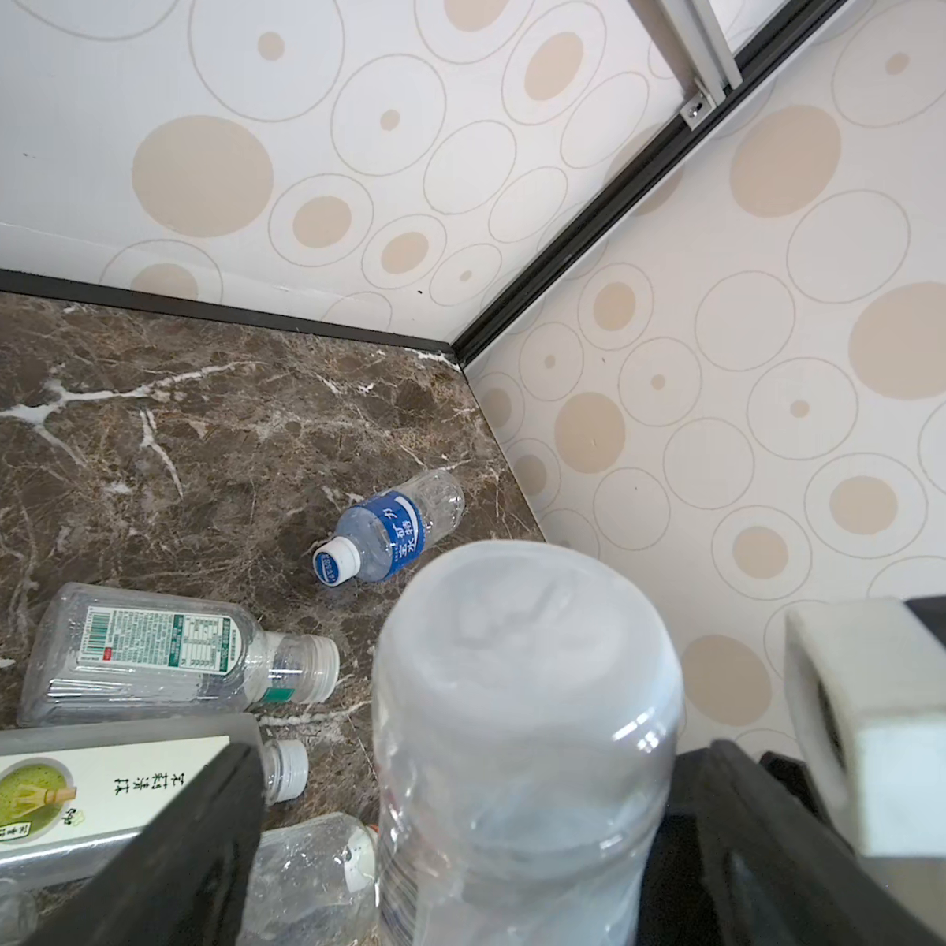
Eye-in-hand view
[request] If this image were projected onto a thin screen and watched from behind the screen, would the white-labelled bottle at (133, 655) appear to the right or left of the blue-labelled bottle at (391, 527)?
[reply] right
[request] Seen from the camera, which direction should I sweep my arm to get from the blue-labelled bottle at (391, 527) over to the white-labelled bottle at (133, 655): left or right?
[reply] left
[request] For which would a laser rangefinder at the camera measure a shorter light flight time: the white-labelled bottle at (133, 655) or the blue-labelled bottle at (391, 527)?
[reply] the white-labelled bottle
